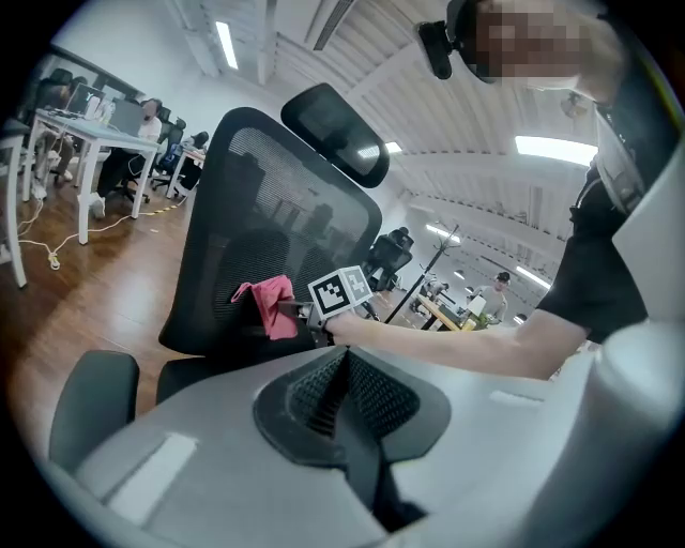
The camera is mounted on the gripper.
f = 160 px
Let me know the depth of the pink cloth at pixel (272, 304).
0.32 m
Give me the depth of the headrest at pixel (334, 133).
0.34 m
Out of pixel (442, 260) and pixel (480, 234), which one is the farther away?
pixel (442, 260)
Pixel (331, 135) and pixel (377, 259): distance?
1.64 m
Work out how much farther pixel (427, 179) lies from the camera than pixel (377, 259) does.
1.20 m
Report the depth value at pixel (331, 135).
0.34 m
